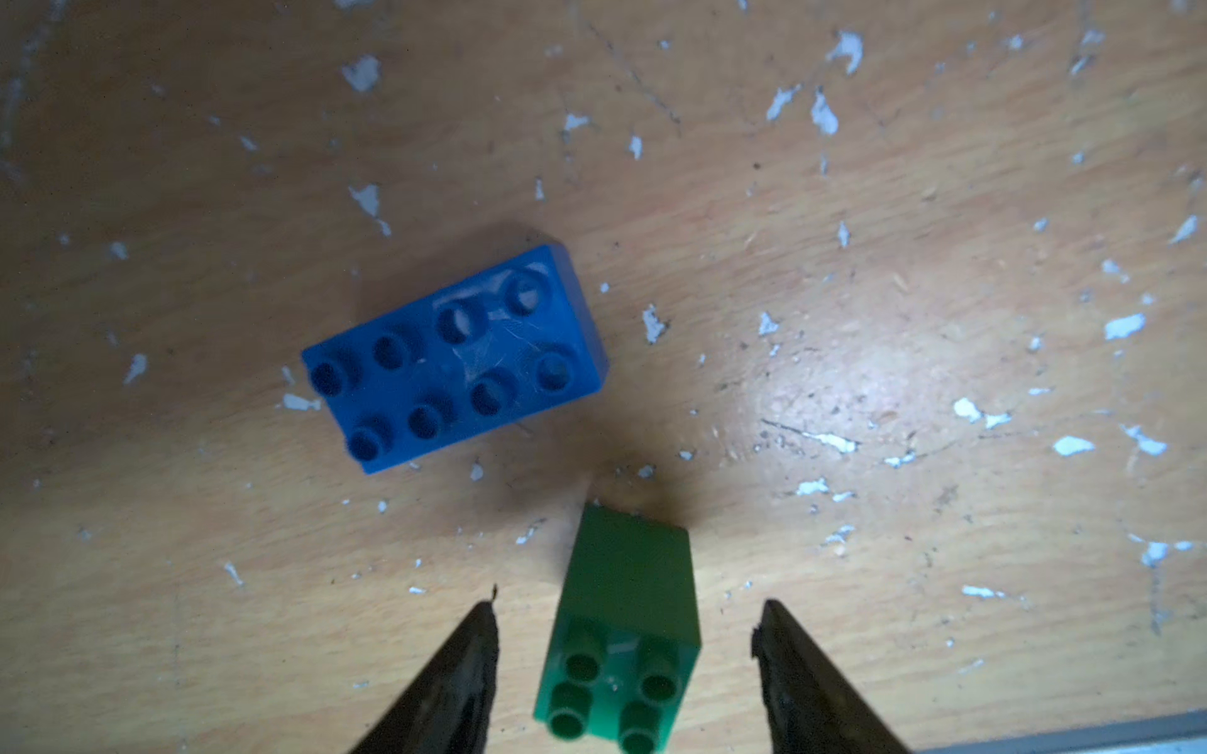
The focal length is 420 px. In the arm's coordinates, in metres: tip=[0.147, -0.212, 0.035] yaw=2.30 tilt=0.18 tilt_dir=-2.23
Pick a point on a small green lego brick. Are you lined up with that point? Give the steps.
Small green lego brick: at (625, 626)
Spot straight below the gripper: (615, 619)
Error right in the image ≈ 0.003 m
Error up in the image ≈ 0.004 m
Image right, in the arm's axes = (cos(yaw), sin(yaw)) = (cos(2.30), sin(2.30)) = (-0.666, 0.746)
Image up, in the arm's axes = (-sin(yaw), cos(yaw)) = (-0.746, -0.666)
Move = error right × image right + error up × image up = 0.003 × (-0.666, 0.746) + 0.004 × (-0.746, -0.666) = (-0.005, 0.000) m
New position = tip + move = (0.147, -0.212) + (-0.005, 0.000) = (0.142, -0.212) m
Length of the move = √((-0.005)² + 0.000²) = 0.005 m
Lined up (within 0.02 m)? 0.005 < 0.02, so yes
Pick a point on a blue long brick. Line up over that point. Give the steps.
Blue long brick: at (453, 355)
Spot straight below the gripper: (615, 619)
Error right in the image ≈ -0.035 m
Error up in the image ≈ 0.054 m
Image right, in the arm's axes = (cos(yaw), sin(yaw)) = (cos(2.30), sin(2.30)) = (-0.666, 0.746)
Image up, in the arm's axes = (-sin(yaw), cos(yaw)) = (-0.746, -0.666)
Move = error right × image right + error up × image up = -0.035 × (-0.666, 0.746) + 0.054 × (-0.746, -0.666) = (-0.017, -0.062) m
New position = tip + move = (0.147, -0.212) + (-0.017, -0.062) = (0.130, -0.274) m
Length of the move = √((-0.017)² + (-0.062)²) = 0.064 m
Lined up before the move (within 0.02 m)? 0.064 ≥ 0.02, so no
